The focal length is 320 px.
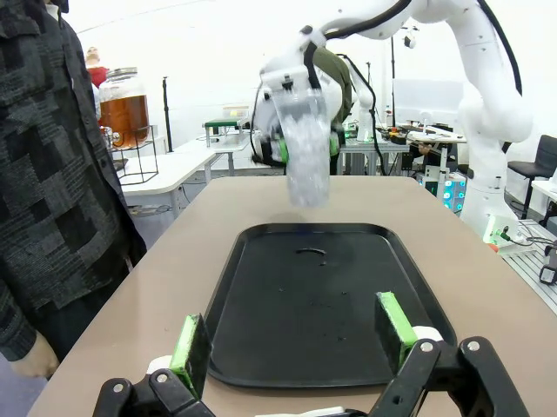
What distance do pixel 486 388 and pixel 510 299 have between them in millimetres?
366

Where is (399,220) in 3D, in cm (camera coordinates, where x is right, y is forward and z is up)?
(23.3, 58.6, -1.3)

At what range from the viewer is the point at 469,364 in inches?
3.24

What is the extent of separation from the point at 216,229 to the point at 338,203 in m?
0.272

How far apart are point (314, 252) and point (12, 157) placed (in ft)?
1.462

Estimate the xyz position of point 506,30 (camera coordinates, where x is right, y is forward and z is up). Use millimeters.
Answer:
(2517, 2402, 2033)

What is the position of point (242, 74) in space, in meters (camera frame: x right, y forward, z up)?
(-0.425, 3.380, 1.610)

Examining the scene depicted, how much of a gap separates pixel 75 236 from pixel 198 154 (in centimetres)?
93.5

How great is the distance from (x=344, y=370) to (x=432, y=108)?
8.004 feet

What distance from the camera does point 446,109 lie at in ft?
6.876

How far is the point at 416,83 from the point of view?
7.225 feet

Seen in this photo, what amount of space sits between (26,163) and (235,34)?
138.87 inches

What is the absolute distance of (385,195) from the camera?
0.717 meters

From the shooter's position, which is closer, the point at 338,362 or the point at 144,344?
the point at 338,362

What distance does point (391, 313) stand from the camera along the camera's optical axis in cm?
11.9

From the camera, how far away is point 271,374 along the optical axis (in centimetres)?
26.9

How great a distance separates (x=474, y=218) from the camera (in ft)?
2.374

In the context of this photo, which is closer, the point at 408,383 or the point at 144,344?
the point at 408,383

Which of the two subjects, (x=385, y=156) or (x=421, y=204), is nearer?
(x=421, y=204)

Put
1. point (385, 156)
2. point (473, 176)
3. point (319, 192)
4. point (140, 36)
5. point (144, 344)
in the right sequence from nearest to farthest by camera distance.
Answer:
point (144, 344)
point (319, 192)
point (473, 176)
point (385, 156)
point (140, 36)

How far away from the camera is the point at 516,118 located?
53.3cm

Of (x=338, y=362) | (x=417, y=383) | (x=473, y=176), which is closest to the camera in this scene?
(x=417, y=383)

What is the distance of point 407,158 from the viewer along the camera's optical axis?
2.508 m
